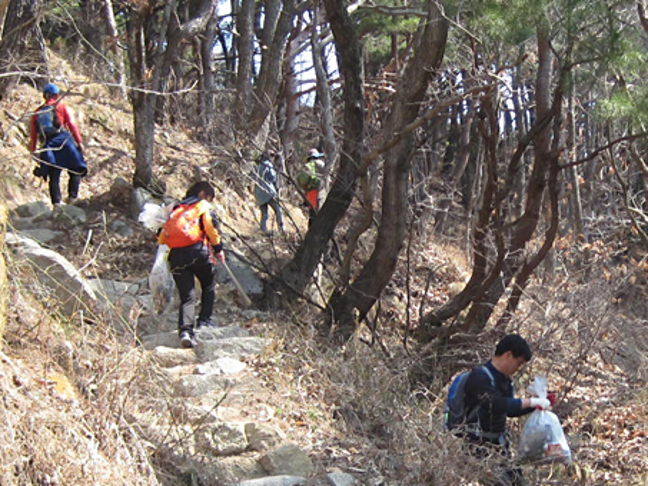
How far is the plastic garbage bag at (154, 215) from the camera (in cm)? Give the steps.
Opposite edges: (162, 203), (149, 230)
Physical size ≈ 28.7 cm
Size in pixels = √((162 - 149)² + (230 - 203)²) = 30 px
Focal length ≈ 880 px
Depth = focal length × physical size / size in pixels = 880 × 28.7 / 30 = 841.9 cm
